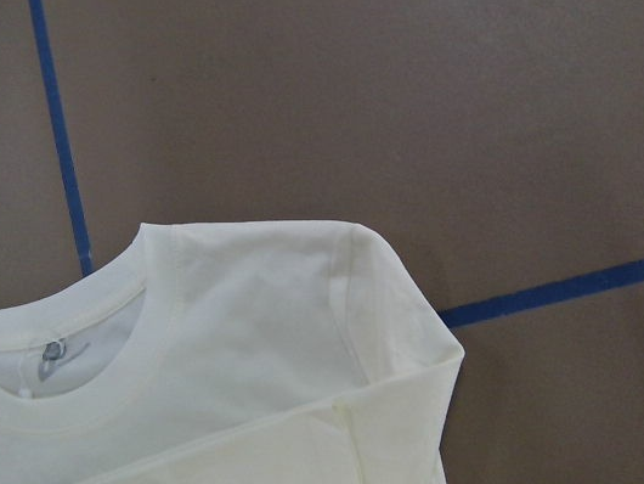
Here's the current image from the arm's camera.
[request] What's the depth to the spot at (451,184) (cm)? A rough figure will do. Digits only.
[reply] 30
[request] I need to know: is the spot at (69,46) nearer the camera than the spot at (383,202) is? (yes/no)
[reply] No.
[request] Range to the spot at (502,110) (cm)? A rough figure will do. Digits only.
[reply] 29
[request] So how far away from us is the spot at (322,134) in this picture (cm)? A rough figure will do. Digits only.
[reply] 32
[request] How far do you reckon the spot at (322,134) is from the spot at (502,110) (cm)? A rough figure will do. Digits only.
[reply] 10
[request] Give the depth of the spot at (352,193) relative to the camera. Report lengths in cm. A rough figure will do. Digits only.
[reply] 31
[request] Report the depth value at the spot at (141,99). Report lengths in cm. A rough figure will do. Digits only.
[reply] 36
